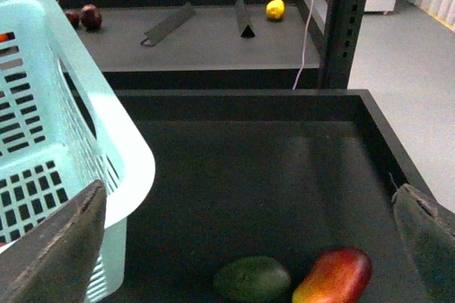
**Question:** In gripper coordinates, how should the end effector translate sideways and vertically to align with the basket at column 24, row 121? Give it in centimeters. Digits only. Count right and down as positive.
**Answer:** -24, 14

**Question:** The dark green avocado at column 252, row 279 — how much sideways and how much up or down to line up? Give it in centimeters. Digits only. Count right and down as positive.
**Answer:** 3, 34

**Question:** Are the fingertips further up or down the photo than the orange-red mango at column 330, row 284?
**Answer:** up

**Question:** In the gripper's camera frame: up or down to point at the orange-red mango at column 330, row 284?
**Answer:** down

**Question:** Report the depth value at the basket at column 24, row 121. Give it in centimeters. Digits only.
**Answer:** 41

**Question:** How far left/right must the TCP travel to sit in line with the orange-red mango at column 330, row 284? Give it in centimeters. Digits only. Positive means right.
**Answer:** 12

